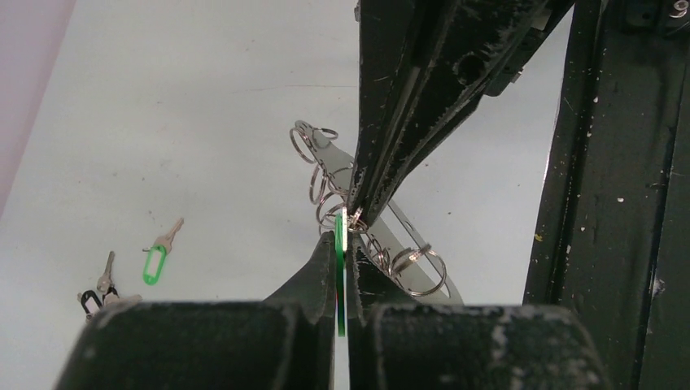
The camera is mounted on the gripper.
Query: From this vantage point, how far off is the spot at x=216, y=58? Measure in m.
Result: 0.446 m
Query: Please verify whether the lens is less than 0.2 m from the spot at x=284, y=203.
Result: No
